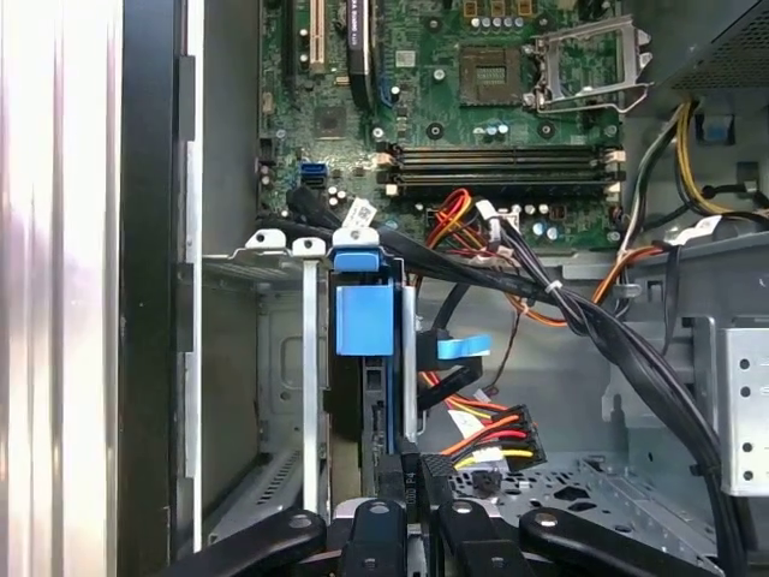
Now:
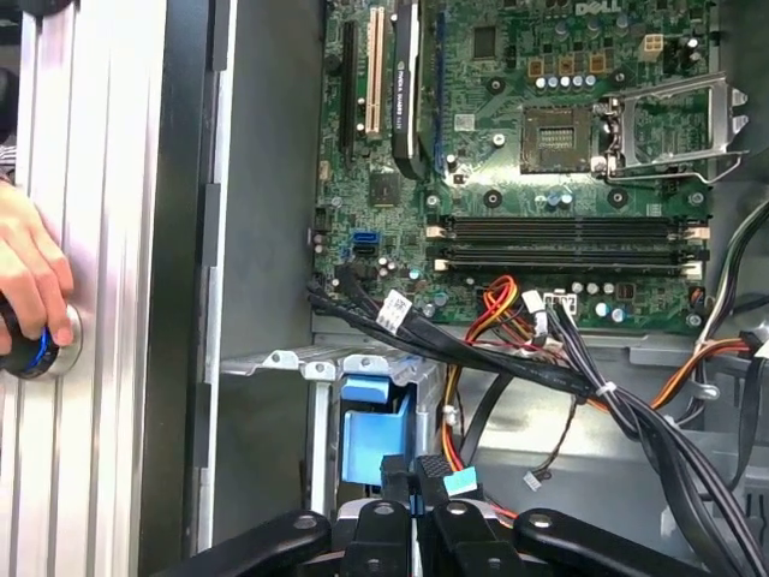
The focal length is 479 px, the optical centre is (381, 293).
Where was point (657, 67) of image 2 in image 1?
[574, 15]
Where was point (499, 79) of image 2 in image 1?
[436, 19]
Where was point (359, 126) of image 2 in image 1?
[303, 58]
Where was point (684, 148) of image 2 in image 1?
[599, 85]
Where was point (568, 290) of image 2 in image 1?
[510, 210]
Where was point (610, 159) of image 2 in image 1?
[539, 94]
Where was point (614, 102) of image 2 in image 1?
[540, 43]
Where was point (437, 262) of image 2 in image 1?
[389, 187]
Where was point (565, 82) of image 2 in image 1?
[497, 23]
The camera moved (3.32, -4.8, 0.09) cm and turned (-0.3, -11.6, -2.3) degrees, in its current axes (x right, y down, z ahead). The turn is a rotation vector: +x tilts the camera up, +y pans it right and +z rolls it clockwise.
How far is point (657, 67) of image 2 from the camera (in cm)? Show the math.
Match in image 1: (574, 15)
Lens distortion: small
With the camera's turn undone = (574, 15) rotated by (0.3, 11.6, 2.3) degrees = (713, -10)
Parallax in y = -10 − 67 = -77 px
Pixels from centre = -10 − 293 = -303 px
Depth = (focal length × move down − pixels from centre × move ahead) ÷ parallax = (479 × (-4.8) − (-303) × 0.09) ÷ (-77) = (-2299.2 − (-27.27)) ÷ (-77) = -2271.93 ÷ (-77) = 29.5 cm
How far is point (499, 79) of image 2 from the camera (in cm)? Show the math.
Match in image 1: (436, 19)
Lens distortion: small
With the camera's turn undone = (436, 19) rotated by (0.3, 11.6, 2.3) degrees = (550, 7)
Parallax in y = 7 − 79 = -72 px
Pixels from centre = 7 − 293 = -286 px
Depth = (focal length × move down − pixels from centre × move ahead) ÷ parallax = (479 × (-4.8) − (-286) × 0.09) ÷ (-72) = (-2299.2 − (-25.74)) ÷ (-72) = -2273.46 ÷ (-72) = 31.6 cm
